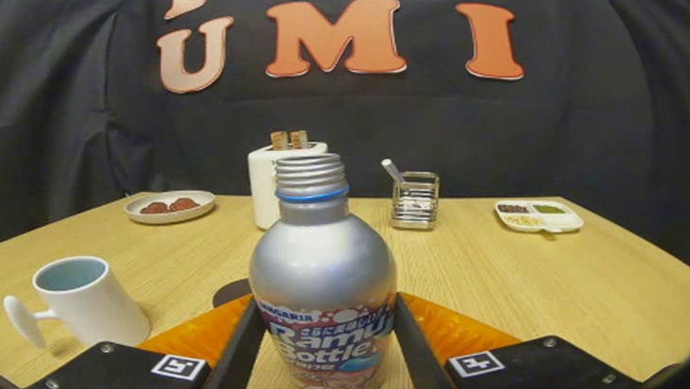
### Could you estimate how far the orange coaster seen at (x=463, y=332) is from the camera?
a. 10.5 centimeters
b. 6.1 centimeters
a. 10.5 centimeters

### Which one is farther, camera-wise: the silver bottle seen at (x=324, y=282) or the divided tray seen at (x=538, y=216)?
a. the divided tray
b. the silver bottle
a. the divided tray

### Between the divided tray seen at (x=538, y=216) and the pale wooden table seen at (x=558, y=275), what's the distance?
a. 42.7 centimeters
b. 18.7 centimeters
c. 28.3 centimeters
b. 18.7 centimeters

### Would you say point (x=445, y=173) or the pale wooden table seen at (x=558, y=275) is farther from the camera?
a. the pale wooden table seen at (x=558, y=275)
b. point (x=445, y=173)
b. point (x=445, y=173)

